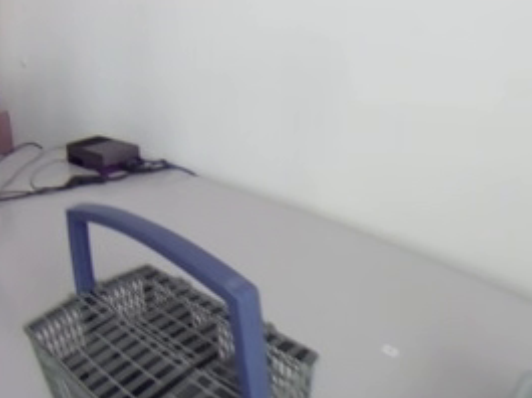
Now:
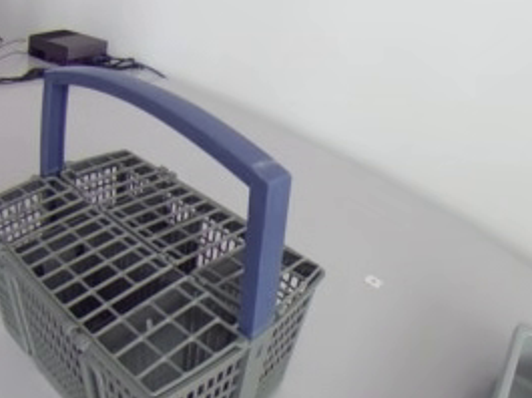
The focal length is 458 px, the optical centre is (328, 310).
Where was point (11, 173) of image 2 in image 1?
[60, 282]
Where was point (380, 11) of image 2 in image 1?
[373, 89]
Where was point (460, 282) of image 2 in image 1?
[477, 339]
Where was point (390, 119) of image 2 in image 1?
[401, 191]
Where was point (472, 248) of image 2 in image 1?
[491, 303]
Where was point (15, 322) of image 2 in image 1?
out of view
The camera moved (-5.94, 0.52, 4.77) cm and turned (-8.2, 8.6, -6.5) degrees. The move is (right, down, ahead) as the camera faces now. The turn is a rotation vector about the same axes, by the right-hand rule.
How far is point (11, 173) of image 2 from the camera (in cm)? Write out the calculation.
Match in image 1: (60, 282)
Lens distortion: too large to triangulate
Estimated depth ≈ 47.8 cm
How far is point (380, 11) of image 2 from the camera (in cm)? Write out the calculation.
Match in image 1: (373, 89)
Lens distortion: too large to triangulate
Estimated depth ≈ 60.1 cm
